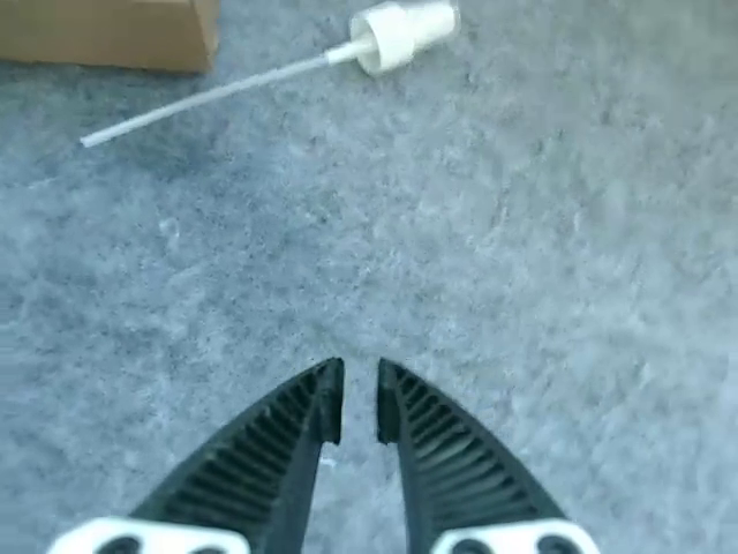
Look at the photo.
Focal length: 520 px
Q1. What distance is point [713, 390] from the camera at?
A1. 201 mm or so.

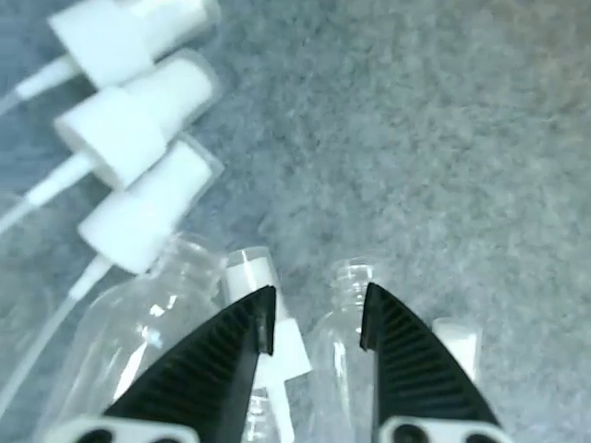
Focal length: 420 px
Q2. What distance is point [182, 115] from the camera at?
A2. 122 mm or so.

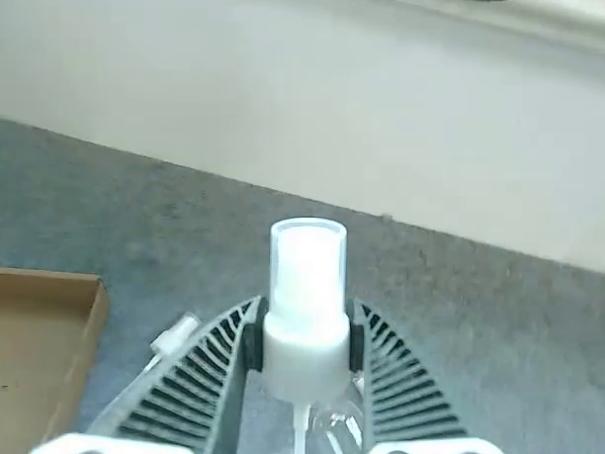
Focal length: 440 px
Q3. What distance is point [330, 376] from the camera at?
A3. 117 mm or so.

